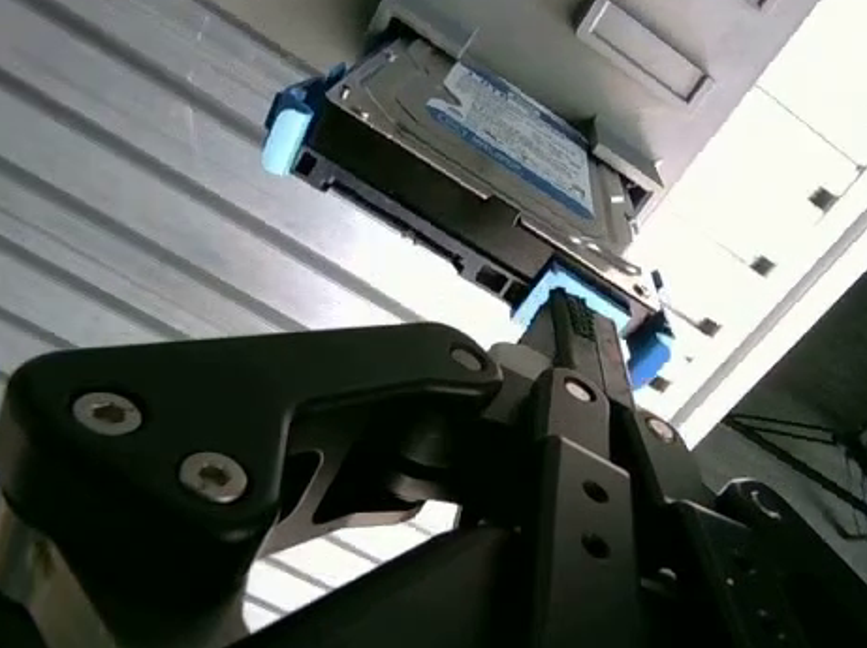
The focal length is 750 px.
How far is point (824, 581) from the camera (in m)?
0.103
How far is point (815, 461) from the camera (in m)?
1.308
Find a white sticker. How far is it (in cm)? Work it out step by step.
Pixel: (493, 115)
Opposite edges: (444, 82), (589, 181)
Apparent span = √((589 - 444)² + (181 - 82)²) = 176 px
Actual span ≈ 5.7 cm
Distance = focal length · actual span / apparent span = 750 · 5.7 / 176 = 24.3 cm
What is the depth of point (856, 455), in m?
1.248
